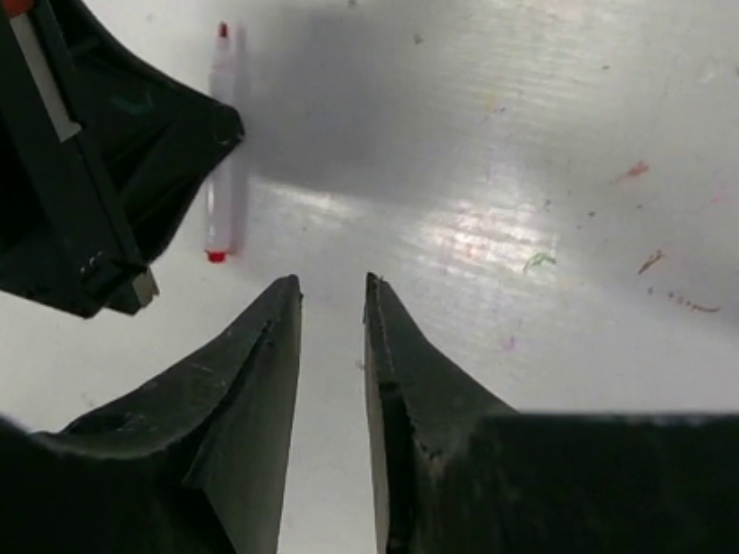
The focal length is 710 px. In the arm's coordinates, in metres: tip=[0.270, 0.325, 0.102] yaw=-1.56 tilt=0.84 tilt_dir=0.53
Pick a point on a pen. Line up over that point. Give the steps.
Pen: at (223, 77)
Going straight down, the gripper lands at: (477, 223)
Gap right in the picture ≈ -0.098 m
Gap up in the picture ≈ 0.047 m
Picture right, in the arm's axes = (cos(yaw), sin(yaw)) = (cos(-1.56), sin(-1.56)) = (0.011, -1.000)
Picture up, in the arm's axes = (-sin(yaw), cos(yaw)) = (1.000, 0.011)
Move = gap right × picture right + gap up × picture up = -0.098 × (0.011, -1.000) + 0.047 × (1.000, 0.011) = (0.046, 0.099) m
Target = tip + move = (0.270, 0.325) + (0.046, 0.099) = (0.316, 0.424) m
Distance to move = √(0.046² + 0.099²) = 0.109 m
Already lined up (within 0.02 m)? 0.109 ≥ 0.02, so no
